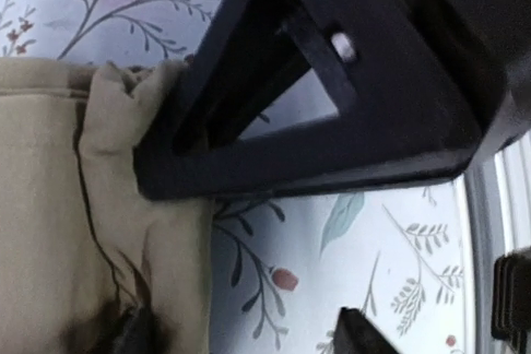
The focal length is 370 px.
* **forward distance from the jaw tips along the gripper's pointing direction to the tan cloth located at (31,237):** 0.6 centimeters
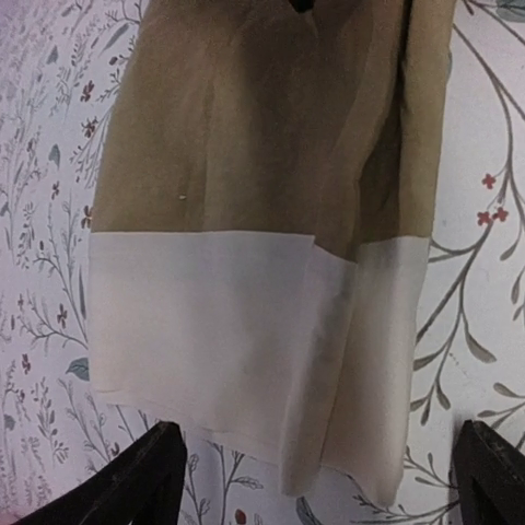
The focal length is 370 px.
* **forward distance from the jaw tips along the gripper's pointing direction to the tan cloth located at (270,120):** 6.8 centimeters
